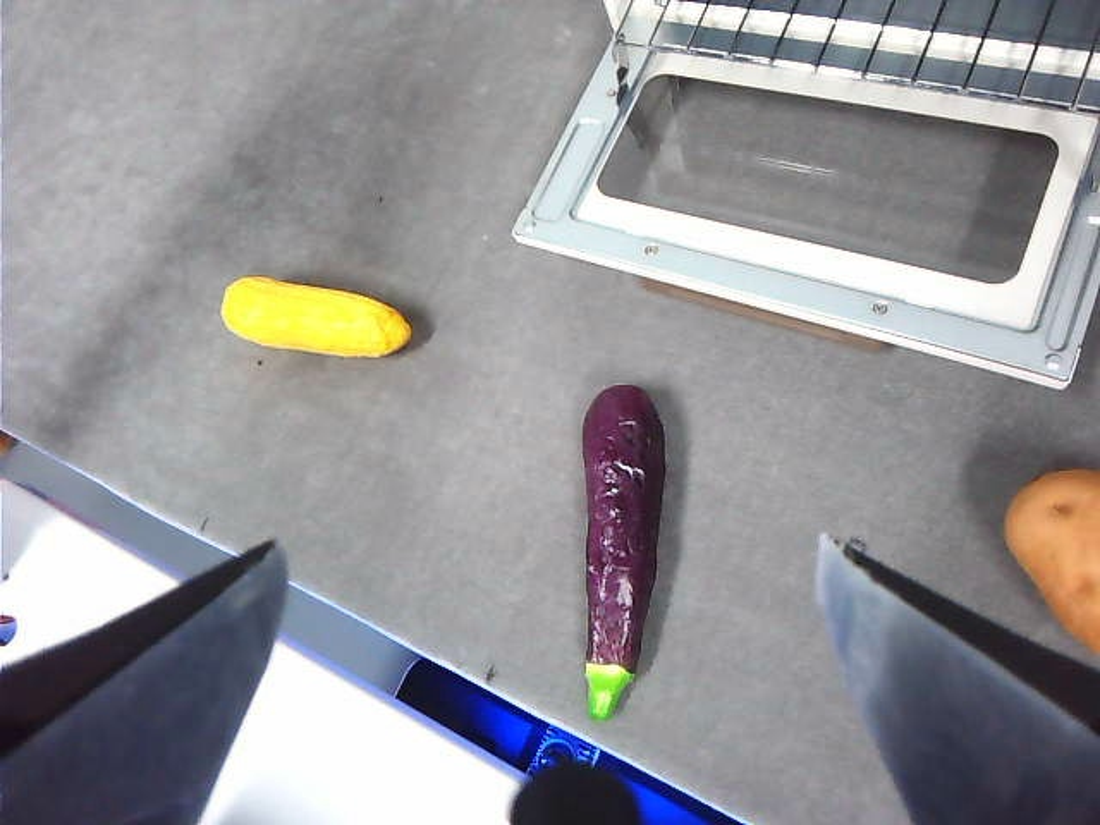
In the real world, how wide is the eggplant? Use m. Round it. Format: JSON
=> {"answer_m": 0.04}
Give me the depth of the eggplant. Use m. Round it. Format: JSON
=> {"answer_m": 0.39}
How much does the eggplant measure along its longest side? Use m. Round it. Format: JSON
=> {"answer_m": 0.16}
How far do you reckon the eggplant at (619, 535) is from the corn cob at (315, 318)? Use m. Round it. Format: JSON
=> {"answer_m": 0.24}
